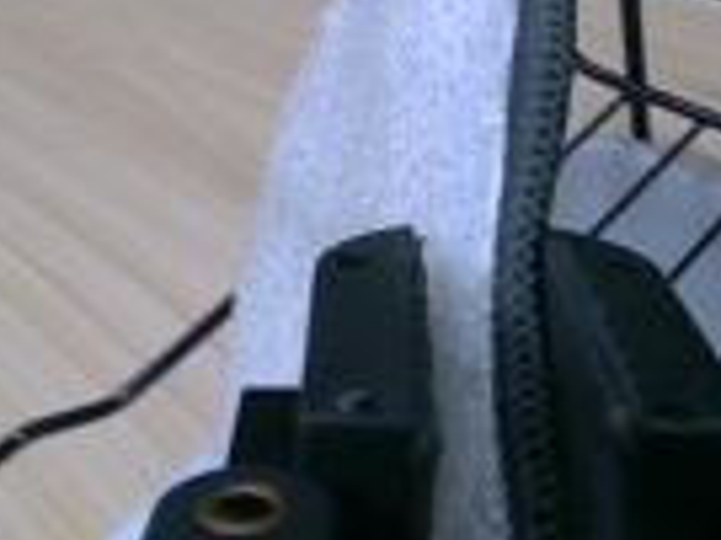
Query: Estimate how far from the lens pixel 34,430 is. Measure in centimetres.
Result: Depth: 25.8 centimetres.
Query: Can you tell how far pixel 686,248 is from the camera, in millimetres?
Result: That's 234 millimetres.
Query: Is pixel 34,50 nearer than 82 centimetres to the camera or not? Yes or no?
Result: yes
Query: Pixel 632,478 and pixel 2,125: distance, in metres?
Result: 0.293 metres or so.
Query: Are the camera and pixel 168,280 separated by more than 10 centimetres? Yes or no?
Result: yes
